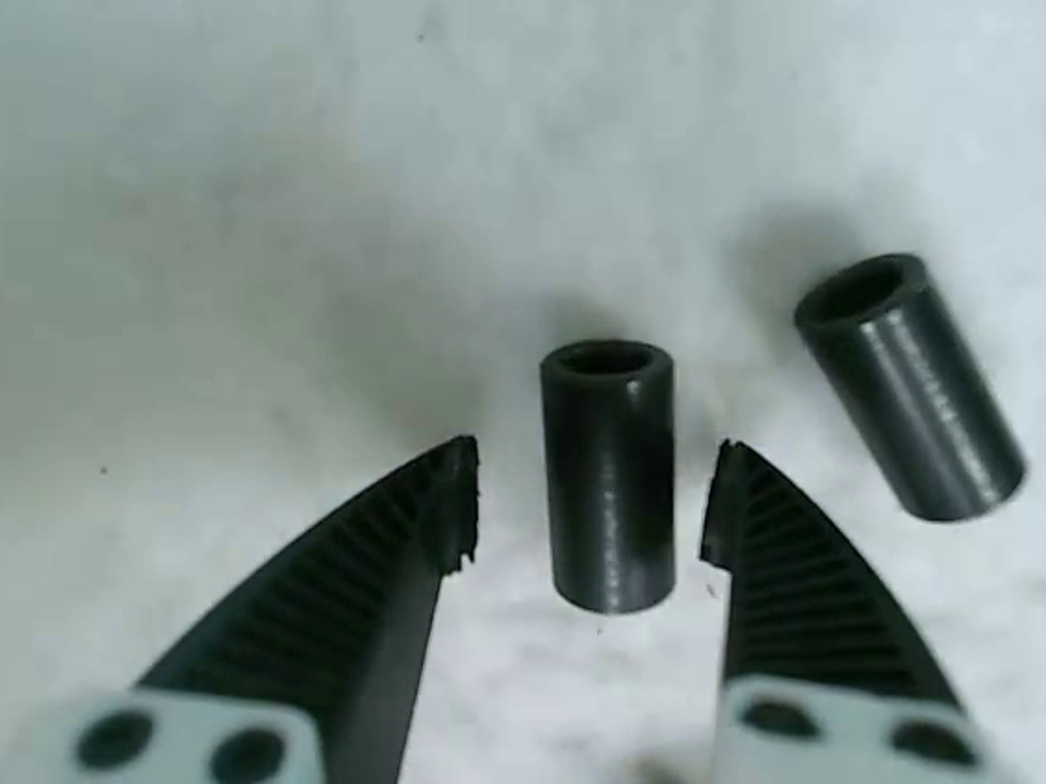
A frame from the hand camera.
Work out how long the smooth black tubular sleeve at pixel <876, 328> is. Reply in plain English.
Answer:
35 millimeters, roughly.
